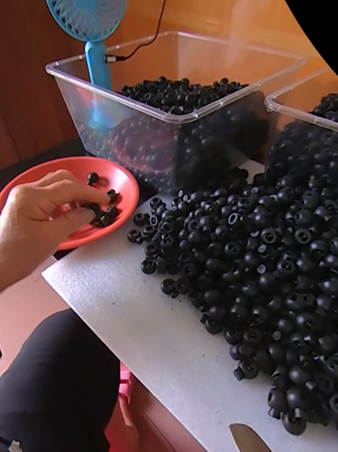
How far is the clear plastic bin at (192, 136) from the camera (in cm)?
50.0
